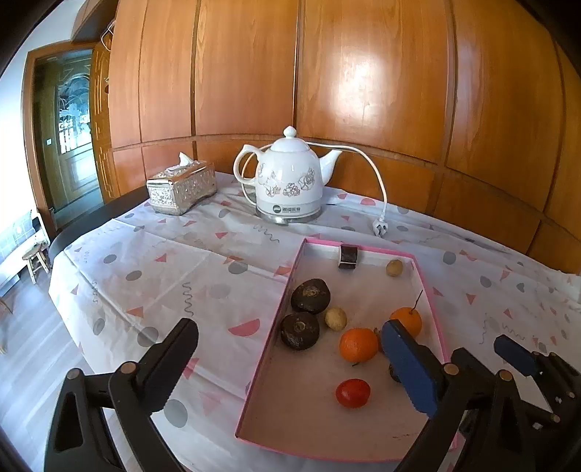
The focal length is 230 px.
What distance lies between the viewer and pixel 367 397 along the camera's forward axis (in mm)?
148

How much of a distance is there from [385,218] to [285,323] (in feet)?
1.32

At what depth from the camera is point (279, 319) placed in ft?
0.76

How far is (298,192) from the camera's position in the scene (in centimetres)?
44.0

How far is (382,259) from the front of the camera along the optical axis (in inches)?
13.46

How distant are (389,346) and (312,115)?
56.4cm

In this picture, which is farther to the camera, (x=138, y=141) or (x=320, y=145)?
(x=138, y=141)

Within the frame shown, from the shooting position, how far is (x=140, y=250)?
1.216 ft

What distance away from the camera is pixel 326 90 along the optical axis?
473 mm

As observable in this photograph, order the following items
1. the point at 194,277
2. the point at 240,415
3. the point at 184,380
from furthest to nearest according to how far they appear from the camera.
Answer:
the point at 194,277 → the point at 184,380 → the point at 240,415

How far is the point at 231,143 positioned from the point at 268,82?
0.751 feet

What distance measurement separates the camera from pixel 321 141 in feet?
1.79

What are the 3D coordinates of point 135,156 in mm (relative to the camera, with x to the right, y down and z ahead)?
(-765, -410, 873)

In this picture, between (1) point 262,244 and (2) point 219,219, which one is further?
(2) point 219,219

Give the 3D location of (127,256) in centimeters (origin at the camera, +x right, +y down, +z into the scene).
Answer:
(-31.4, 3.4, 35.0)

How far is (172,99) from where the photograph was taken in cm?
64.4

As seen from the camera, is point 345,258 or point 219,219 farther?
point 219,219

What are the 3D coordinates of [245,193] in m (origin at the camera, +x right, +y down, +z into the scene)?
(-0.113, -0.108, 0.546)

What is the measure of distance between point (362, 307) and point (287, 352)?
0.12 m

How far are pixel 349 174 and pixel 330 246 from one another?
0.28 metres

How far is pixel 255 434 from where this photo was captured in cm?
13.2

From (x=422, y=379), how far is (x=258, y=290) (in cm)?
25.7

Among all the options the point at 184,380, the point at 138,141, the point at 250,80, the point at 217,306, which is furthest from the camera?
the point at 138,141
